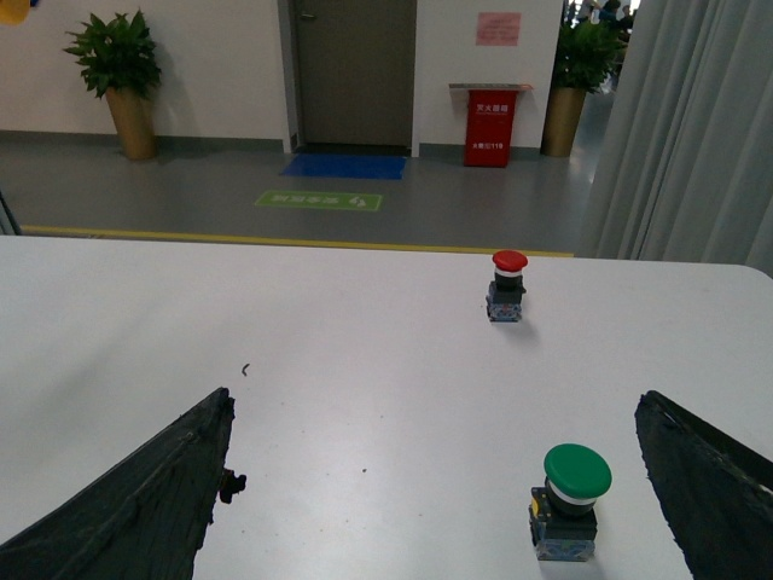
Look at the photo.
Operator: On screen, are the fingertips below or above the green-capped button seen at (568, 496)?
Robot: The fingertips appear above the green-capped button seen at (568, 496) in the photo.
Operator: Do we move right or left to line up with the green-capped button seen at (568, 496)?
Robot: Pretty sure it's right.
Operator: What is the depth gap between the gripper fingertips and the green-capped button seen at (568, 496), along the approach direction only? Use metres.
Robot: About 0.100 metres, forward only.
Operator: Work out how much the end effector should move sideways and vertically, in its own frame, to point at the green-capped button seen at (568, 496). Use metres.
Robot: To line the gripper up with the green-capped button seen at (568, 496) in its own frame, it should move 0.093 metres right and 0.162 metres down.
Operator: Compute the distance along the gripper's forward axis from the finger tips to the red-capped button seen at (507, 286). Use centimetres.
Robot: 37.5 centimetres.
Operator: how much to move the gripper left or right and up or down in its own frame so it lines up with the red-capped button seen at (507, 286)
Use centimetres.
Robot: To center the red-capped button seen at (507, 286) on the tool axis, the gripper moves 12.0 centimetres right and 18.1 centimetres down.
